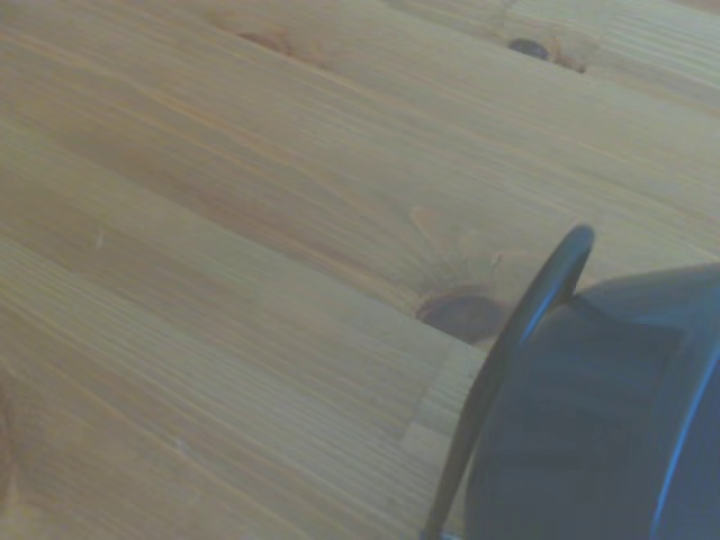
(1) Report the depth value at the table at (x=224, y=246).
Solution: about 285 mm
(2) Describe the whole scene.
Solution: A pale wooden surface made of joined planks, with visible grain and several knots, fills most of the view. At the lower right, part of a smooth, dark grey curved object is visible, with a thin raised piece along its left side. The image is slightly hazy and soft.
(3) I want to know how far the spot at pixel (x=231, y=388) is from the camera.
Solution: about 259 mm
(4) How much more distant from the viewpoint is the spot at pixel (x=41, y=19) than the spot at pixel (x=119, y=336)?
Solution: about 78 mm
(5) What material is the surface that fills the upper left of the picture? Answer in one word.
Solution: Wood
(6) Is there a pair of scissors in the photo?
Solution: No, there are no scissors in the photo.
